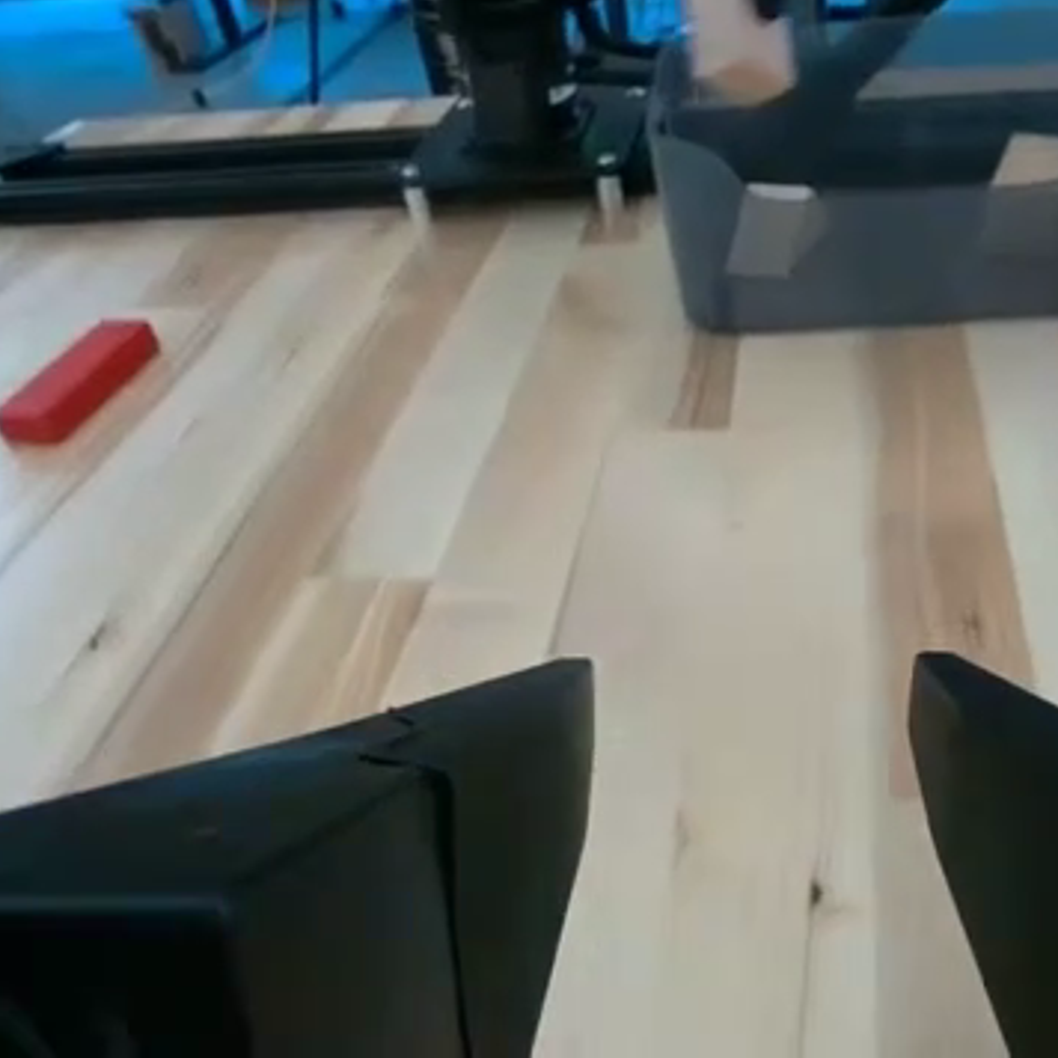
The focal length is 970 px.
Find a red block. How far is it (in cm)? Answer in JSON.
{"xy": [87, 375], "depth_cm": 40.3}
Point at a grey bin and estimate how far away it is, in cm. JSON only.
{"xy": [925, 194], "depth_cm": 35.8}
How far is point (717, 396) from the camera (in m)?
0.37
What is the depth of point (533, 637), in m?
0.28
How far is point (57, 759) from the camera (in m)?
0.27
